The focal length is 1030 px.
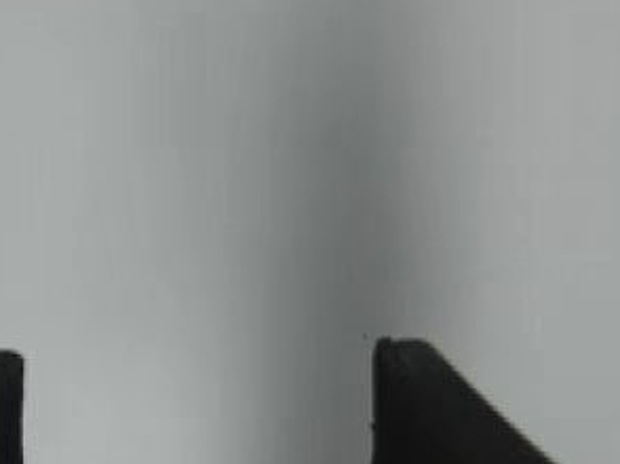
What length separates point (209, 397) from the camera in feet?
1.28

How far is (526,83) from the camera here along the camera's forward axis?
1.353 ft

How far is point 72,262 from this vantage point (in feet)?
1.27

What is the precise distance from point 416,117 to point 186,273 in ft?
0.35

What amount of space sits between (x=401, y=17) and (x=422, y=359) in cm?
30.9

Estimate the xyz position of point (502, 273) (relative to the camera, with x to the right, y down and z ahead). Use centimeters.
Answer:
(7.3, 1.6, 40.7)

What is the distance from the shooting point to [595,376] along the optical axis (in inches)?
16.11

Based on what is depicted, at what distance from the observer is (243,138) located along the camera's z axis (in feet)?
1.30

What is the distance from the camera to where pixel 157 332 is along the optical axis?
0.39 m

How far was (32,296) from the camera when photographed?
15.11 inches

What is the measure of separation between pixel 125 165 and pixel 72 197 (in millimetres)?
23

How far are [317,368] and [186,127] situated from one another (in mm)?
105

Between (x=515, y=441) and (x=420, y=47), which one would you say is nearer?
(x=515, y=441)

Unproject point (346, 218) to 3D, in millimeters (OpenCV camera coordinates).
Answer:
(14, -5, 401)

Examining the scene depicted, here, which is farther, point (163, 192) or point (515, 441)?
point (163, 192)

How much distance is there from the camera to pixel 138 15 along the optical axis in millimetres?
395

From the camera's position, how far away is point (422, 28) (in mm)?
408

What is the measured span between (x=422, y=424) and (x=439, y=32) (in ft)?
1.07

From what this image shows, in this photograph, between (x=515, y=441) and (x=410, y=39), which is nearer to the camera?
(x=515, y=441)

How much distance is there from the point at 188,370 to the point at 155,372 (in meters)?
0.01

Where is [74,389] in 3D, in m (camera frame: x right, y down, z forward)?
(-0.088, 0.059, 0.384)
